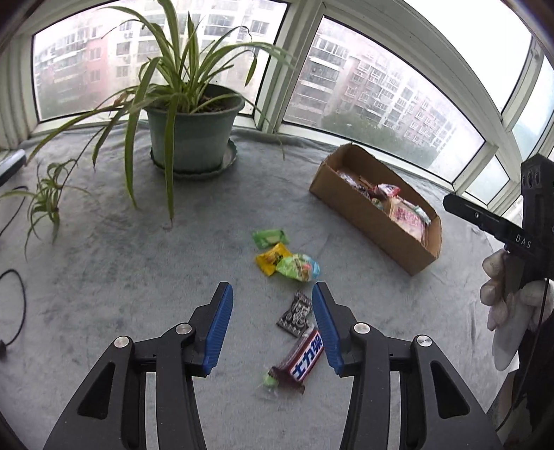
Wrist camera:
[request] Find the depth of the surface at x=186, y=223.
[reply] From where the picture was taken, the surface at x=186, y=223 is about 10.3 in away.
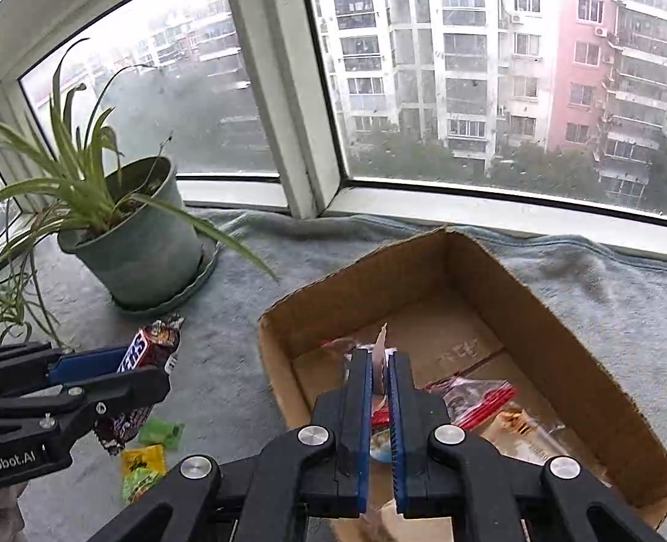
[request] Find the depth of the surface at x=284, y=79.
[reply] From where the picture was taken, the surface at x=284, y=79 is about 12.2 in away.
